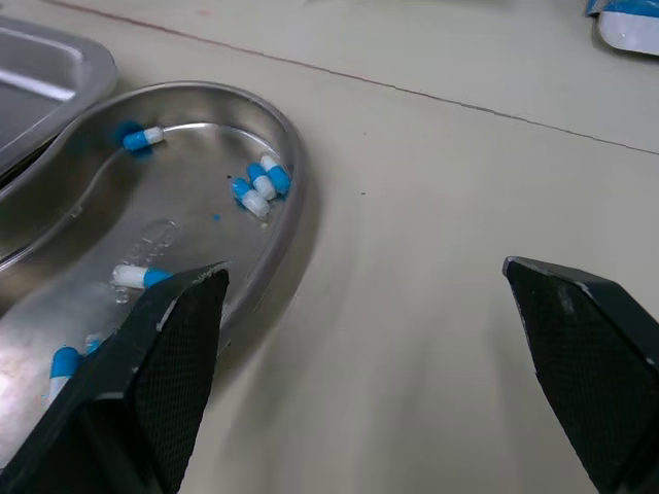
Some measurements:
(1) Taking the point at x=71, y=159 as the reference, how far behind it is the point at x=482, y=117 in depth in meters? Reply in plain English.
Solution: 0.03 metres, approximately.
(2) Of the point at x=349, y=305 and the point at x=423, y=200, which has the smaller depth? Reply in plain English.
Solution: The point at x=349, y=305 is in front.
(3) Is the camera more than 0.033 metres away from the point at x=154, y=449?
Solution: yes
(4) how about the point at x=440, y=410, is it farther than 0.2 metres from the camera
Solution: no
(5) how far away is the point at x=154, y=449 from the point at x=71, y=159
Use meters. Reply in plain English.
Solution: I'd say 0.16 metres.
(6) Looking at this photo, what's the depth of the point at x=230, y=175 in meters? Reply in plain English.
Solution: I'd estimate 0.19 metres.
